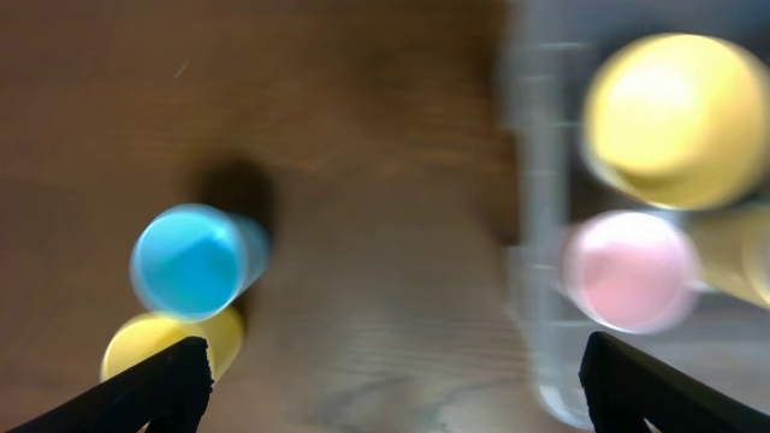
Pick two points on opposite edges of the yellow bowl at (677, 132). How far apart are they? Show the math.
Actual size ≈ 12.1 cm
Edges: (676, 34), (676, 207)
Apparent size = 207 − 34 = 173 px
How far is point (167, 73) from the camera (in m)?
0.350
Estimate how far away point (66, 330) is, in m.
0.356
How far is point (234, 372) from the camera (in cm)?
35.1
